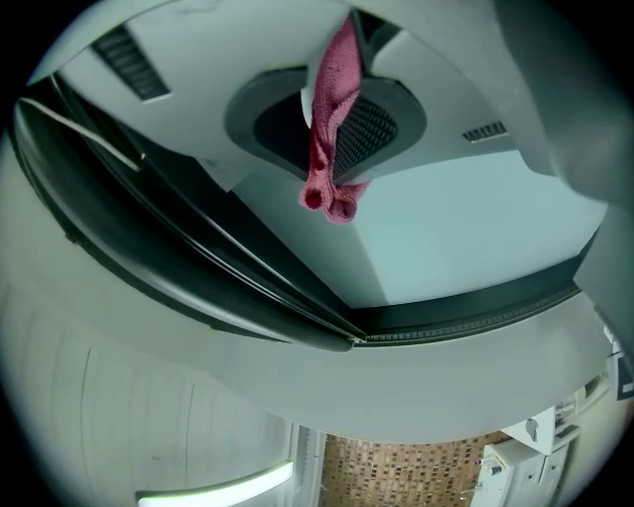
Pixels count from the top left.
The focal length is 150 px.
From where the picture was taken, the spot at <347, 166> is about three inches away.
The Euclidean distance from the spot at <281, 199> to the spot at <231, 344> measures thirty-four inches.
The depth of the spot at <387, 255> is eight inches.
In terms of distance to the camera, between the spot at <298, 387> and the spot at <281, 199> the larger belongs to the spot at <298, 387>.
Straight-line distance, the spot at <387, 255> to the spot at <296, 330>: six inches.
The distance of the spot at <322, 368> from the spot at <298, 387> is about four inches.
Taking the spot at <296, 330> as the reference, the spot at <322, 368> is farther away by nine inches.
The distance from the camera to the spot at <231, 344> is twenty-six inches.
